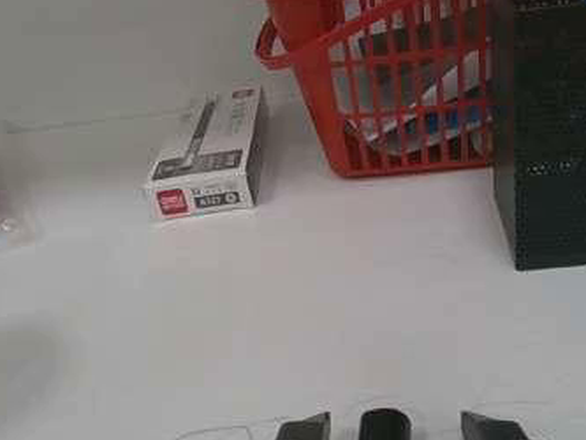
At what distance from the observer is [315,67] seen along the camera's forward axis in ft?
1.157

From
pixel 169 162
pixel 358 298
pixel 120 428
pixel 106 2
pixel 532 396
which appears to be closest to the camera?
pixel 532 396

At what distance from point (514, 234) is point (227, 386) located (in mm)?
132

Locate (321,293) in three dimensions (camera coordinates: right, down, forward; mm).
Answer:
(13, 32, 304)

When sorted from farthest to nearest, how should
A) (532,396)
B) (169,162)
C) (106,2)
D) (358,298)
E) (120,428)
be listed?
(106,2) → (169,162) → (358,298) → (120,428) → (532,396)

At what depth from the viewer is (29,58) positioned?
0.549 metres

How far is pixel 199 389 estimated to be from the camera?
263 mm

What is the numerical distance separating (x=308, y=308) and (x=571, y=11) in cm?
15.4

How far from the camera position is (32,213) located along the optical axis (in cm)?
42.7

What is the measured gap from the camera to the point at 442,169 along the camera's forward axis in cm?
38.4

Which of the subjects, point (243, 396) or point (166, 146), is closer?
point (243, 396)

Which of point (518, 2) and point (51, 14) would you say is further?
point (51, 14)

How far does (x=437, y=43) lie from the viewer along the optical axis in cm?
33.4

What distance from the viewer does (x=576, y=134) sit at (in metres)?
0.256

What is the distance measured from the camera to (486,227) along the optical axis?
0.324 metres

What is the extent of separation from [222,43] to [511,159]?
304mm

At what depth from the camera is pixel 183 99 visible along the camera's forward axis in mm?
549

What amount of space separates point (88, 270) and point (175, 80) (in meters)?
0.225

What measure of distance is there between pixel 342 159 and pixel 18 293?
180mm

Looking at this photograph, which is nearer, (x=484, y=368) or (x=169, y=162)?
(x=484, y=368)

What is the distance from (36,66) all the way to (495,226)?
1.265 ft

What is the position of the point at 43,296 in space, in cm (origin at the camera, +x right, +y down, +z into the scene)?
(-12.1, 3.8, 34.7)

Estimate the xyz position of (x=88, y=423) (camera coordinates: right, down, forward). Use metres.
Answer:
(-0.075, 0.076, 0.258)
